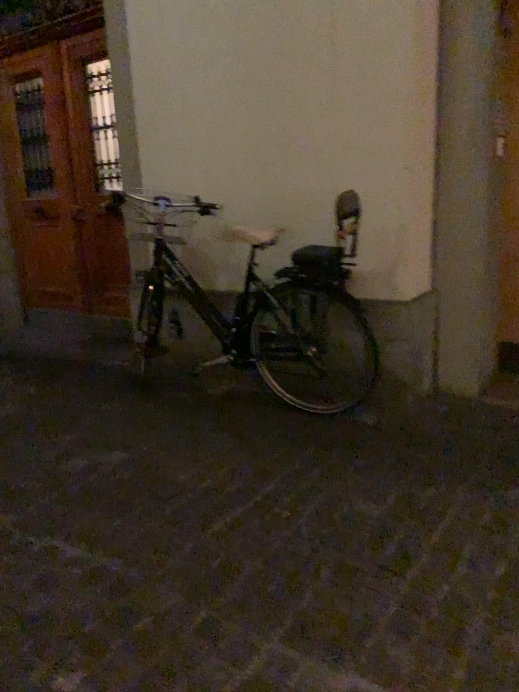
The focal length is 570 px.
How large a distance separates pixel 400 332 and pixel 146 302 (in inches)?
63.9

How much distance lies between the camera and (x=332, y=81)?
104 inches

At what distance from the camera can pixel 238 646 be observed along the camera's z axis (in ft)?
4.90

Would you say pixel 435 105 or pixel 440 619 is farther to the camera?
pixel 435 105

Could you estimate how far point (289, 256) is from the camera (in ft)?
9.18

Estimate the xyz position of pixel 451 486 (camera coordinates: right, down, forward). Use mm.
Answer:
(741, 568, 2195)

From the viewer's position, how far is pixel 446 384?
3.00m

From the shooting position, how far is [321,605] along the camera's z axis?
1618mm

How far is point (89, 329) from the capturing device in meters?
4.47

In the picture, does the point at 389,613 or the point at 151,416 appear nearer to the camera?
the point at 389,613

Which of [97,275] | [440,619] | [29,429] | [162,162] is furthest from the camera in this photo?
[97,275]

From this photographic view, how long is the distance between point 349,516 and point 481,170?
6.03ft

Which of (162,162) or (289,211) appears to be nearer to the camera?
(289,211)

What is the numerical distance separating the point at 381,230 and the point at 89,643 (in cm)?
203

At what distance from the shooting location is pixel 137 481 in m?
2.32

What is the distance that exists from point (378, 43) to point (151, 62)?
136cm

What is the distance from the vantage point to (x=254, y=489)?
2232 millimetres

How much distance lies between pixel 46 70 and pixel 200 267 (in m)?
2.07

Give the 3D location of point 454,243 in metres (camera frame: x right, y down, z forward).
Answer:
(0.97, -0.47, 2.83)

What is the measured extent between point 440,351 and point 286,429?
0.92 meters

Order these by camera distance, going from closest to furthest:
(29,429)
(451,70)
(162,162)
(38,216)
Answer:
1. (451,70)
2. (29,429)
3. (162,162)
4. (38,216)

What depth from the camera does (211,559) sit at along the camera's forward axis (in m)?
1.83

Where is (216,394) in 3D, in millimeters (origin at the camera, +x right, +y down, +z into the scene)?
(-236, 316, 3209)
